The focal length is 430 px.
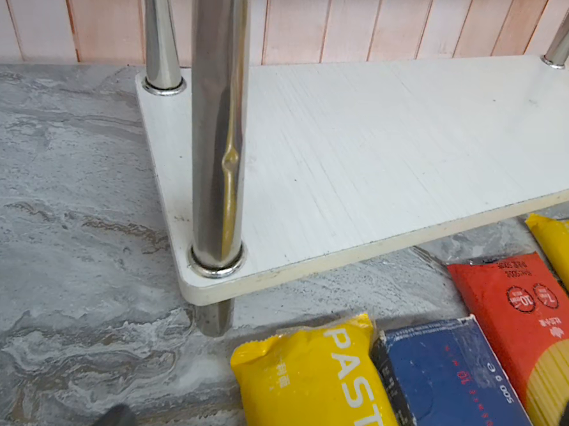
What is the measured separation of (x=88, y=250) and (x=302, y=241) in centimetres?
15.4

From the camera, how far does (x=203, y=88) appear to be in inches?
6.56

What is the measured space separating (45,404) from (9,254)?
10.4cm

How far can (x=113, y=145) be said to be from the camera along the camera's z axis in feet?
1.272

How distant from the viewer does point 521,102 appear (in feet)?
1.329

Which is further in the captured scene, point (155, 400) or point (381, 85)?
point (381, 85)

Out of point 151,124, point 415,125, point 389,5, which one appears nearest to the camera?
point 151,124

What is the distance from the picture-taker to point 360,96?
1.211ft

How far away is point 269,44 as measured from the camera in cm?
53.0

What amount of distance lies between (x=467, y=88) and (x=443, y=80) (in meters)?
0.025

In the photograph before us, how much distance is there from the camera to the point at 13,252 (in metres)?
0.311

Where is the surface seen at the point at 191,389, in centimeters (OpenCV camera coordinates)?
(-5.0, 9.3, 26.3)

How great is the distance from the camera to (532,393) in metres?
0.256

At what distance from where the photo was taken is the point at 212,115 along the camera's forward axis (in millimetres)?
172

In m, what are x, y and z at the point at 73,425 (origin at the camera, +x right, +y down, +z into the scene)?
(-0.106, 0.101, 0.247)

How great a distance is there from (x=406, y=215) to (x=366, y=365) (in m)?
0.092

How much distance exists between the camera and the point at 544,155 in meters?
0.350

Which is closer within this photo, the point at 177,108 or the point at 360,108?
the point at 177,108

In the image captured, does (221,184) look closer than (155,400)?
Yes

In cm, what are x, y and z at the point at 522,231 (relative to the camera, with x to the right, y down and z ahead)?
(22.6, 1.7, 37.9)

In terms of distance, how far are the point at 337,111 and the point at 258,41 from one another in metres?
0.226

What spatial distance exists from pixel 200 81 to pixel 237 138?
25 mm

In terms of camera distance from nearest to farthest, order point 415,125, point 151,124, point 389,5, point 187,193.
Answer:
point 187,193 < point 151,124 < point 415,125 < point 389,5
